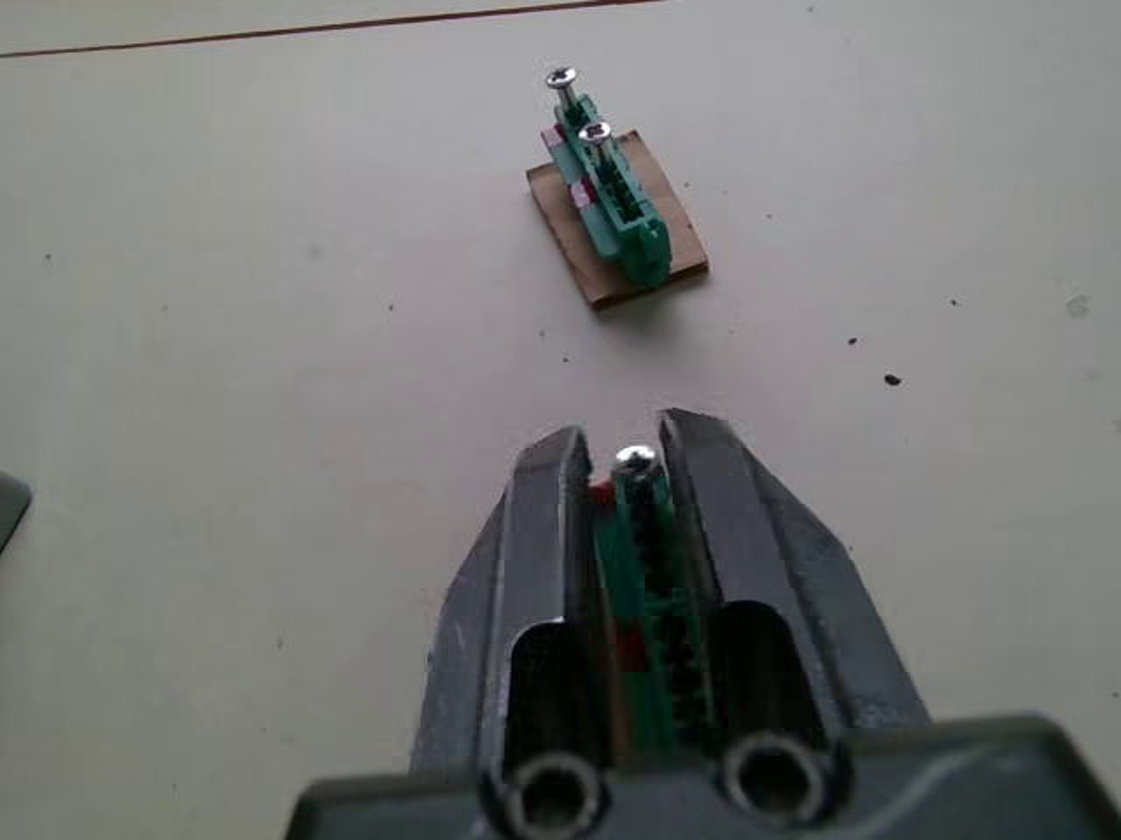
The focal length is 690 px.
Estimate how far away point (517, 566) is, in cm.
7.1
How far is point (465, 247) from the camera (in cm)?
15.2
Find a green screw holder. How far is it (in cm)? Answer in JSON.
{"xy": [624, 223], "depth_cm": 13.2}
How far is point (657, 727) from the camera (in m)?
0.082
